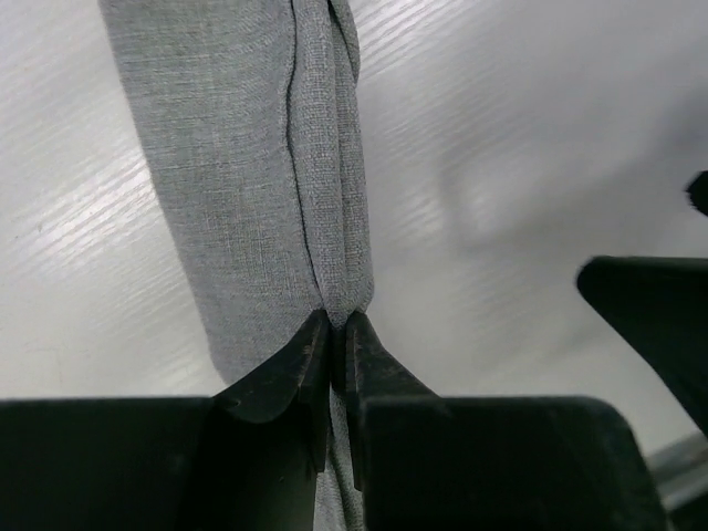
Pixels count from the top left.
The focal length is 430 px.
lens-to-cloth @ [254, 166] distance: 14cm
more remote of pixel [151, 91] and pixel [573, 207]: pixel [573, 207]
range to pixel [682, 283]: 10cm
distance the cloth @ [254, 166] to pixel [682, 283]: 12cm
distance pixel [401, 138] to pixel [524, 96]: 5cm
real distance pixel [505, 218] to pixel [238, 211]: 11cm
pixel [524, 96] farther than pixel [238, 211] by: 3cm
